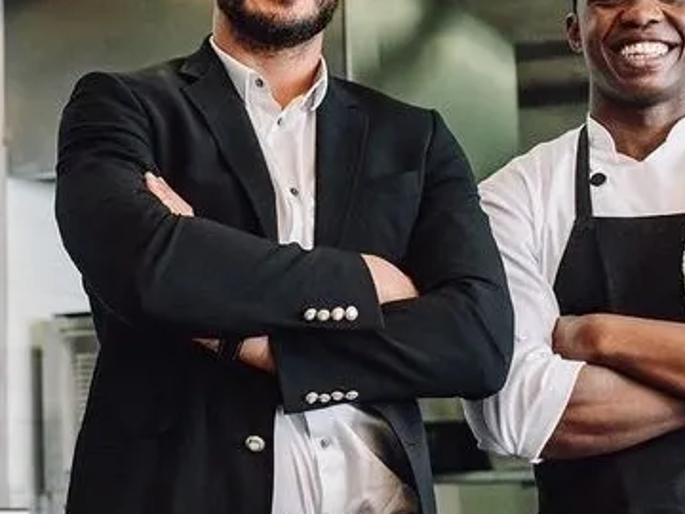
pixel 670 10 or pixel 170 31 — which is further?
pixel 170 31

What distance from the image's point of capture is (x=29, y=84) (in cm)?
616

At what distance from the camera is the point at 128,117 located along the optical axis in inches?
82.8

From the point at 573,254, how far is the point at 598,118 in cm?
19

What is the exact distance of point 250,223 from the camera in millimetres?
2099

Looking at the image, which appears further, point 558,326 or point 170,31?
point 170,31

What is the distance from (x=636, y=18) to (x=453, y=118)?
4.76 metres

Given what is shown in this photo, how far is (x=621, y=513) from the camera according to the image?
2.11 meters

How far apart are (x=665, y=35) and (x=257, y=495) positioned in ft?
2.46

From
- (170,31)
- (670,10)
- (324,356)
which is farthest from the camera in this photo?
(170,31)

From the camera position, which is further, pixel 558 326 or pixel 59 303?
pixel 59 303

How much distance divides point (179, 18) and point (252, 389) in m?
4.27

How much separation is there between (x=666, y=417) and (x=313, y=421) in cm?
38

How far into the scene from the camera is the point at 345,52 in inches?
244

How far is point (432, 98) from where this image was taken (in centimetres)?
687

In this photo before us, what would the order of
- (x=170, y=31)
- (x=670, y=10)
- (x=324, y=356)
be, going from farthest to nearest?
(x=170, y=31), (x=670, y=10), (x=324, y=356)

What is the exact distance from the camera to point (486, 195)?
2362 mm

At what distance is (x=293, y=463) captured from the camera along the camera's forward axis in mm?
1985

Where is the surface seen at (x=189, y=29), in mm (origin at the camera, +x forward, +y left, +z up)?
(6127, 458, 679)

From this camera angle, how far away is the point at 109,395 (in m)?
2.00

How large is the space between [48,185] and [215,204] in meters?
4.22

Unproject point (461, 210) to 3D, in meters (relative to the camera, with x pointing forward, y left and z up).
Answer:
(2.17, -0.12, 0.05)

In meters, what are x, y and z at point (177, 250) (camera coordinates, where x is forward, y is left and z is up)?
(1.92, 0.15, 0.01)
